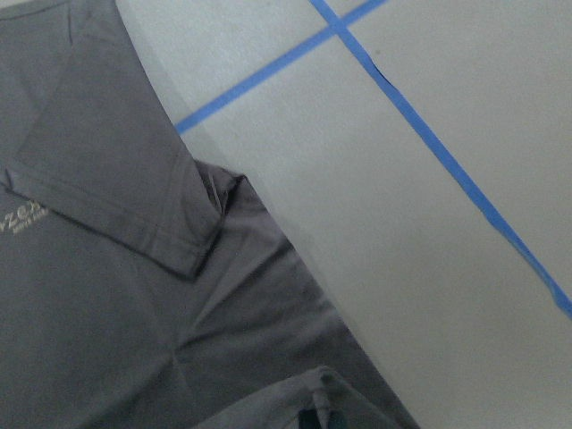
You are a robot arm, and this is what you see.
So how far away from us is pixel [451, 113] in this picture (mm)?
Pixel [451, 113] sits about 316 mm away.
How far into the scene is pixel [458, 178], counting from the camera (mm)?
302 mm.
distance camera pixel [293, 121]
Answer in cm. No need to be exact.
Roughly 32 cm.
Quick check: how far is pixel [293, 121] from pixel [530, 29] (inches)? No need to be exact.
They're about 8 in apart.
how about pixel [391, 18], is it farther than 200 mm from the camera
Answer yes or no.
Yes.
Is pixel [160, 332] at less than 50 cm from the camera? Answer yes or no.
Yes.
